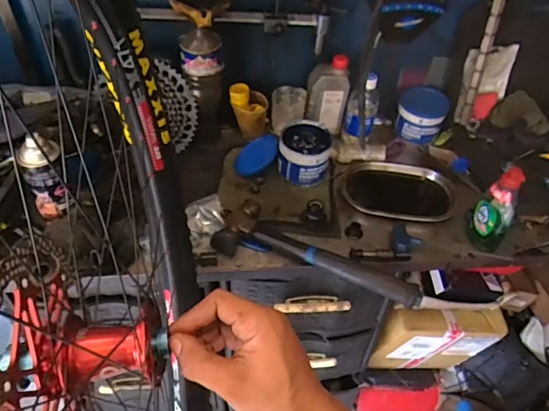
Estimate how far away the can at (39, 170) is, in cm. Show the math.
Endpoints: (29, 135), (63, 214)
Physical size ≈ 13.8 cm
Size in the image = √((63 − 29)² + (214 − 135)²) = 86 px
Focal length ≈ 460 px
Distance = focal length × physical size / size in the image = 460 × 13.8 / 86 = 73.8 cm
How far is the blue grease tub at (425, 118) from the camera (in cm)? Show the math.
Endpoints: (421, 85), (421, 144)
Physical size ≈ 13.0 cm
Size in the image = 144 − 85 = 59 px
Distance = focal length × physical size / size in the image = 460 × 13.0 / 59 = 101.4 cm
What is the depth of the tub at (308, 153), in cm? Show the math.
Endpoints: (304, 120), (304, 186)
Physical size ≈ 13.1 cm
Size in the image = 186 − 120 = 66 px
Distance = focal length × physical size / size in the image = 460 × 13.1 / 66 = 91.3 cm
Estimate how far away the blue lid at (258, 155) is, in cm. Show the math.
Endpoints: (237, 173), (277, 138)
Physical size ≈ 10.8 cm
Size in the image = √((277 − 237)² + (173 − 138)²) = 53 px
Distance = focal length × physical size / size in the image = 460 × 10.8 / 53 = 93.7 cm
